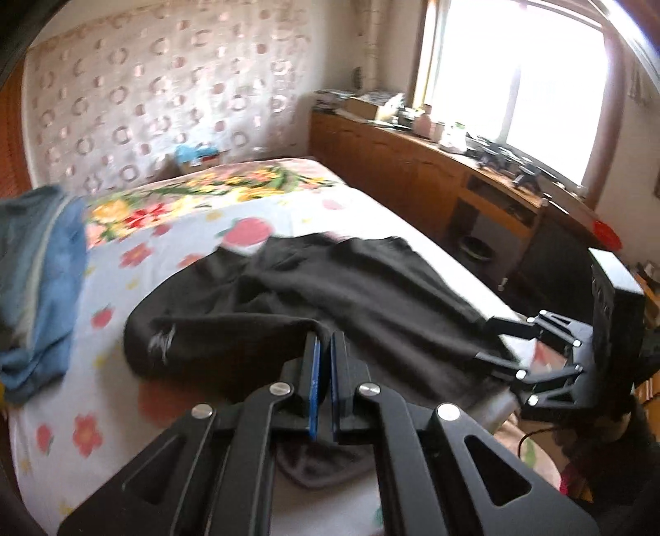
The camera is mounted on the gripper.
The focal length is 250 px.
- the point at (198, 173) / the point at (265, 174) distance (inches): 14.9
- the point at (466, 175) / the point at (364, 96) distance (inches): 44.3
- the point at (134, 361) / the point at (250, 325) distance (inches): 5.3
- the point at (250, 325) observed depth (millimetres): 168
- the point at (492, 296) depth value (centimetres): 31.1
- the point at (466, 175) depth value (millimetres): 1066
